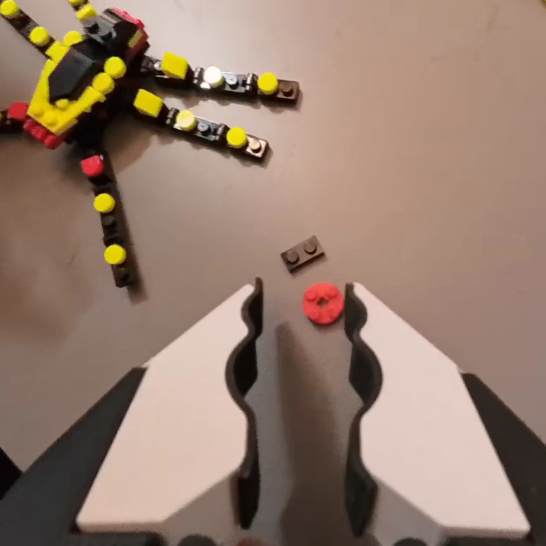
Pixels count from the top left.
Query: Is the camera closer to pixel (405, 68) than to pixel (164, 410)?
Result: No.
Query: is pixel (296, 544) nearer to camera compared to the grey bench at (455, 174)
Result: Yes.
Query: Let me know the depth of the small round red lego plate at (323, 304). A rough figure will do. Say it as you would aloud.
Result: Sixteen centimetres.
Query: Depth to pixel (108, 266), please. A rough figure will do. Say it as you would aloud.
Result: Nineteen centimetres.
